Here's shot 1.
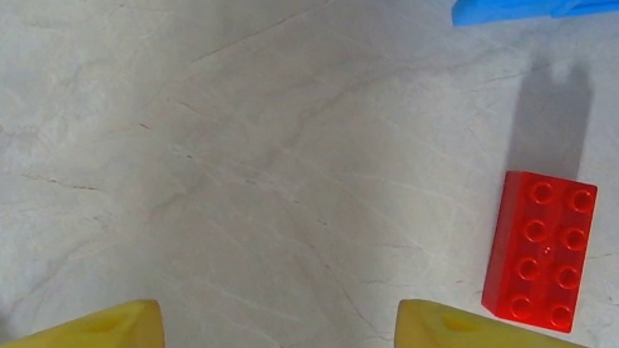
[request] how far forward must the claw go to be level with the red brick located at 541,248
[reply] Approx. 0.097 m.
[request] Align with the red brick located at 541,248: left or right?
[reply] Right!
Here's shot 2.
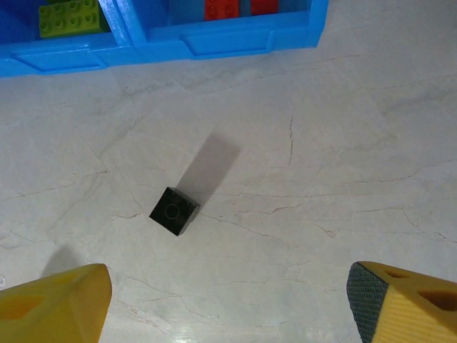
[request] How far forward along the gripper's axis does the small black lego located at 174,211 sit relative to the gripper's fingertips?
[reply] About 0.140 m along the axis.
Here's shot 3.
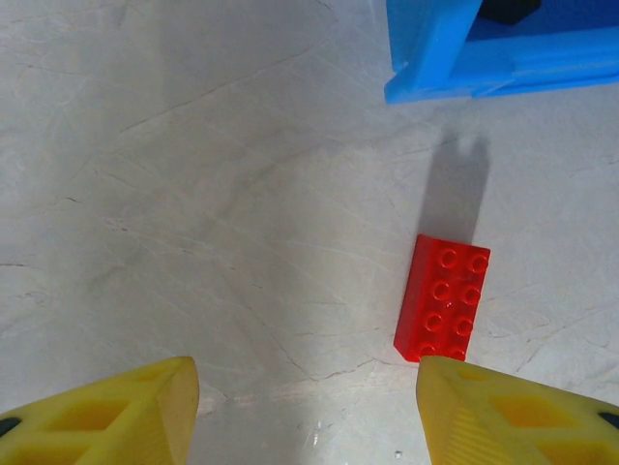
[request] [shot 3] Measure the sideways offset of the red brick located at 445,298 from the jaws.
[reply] 0.068 m to the right.
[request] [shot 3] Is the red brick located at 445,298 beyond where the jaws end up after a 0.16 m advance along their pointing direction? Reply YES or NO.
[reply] NO
